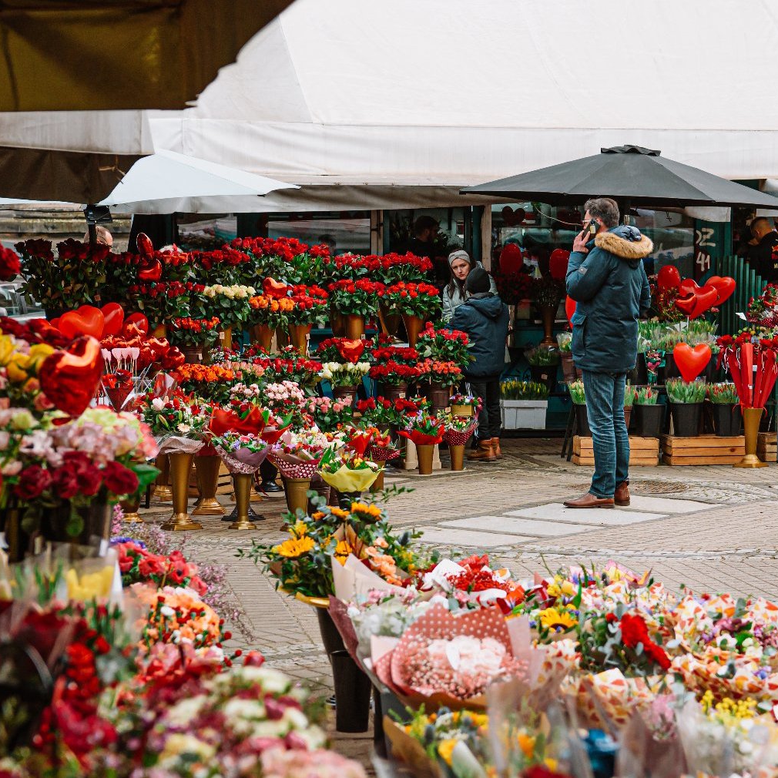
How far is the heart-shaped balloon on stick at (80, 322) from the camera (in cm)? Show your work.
Edge pixels: (51, 321), (104, 321)
True size: about 26.7 cm
Apparent size = 104 - 51 = 53 px
Focal length: about 1450 px
Depth = focal length * true size / apparent size = 1450 * 26.7 / 53 = 730.5 cm
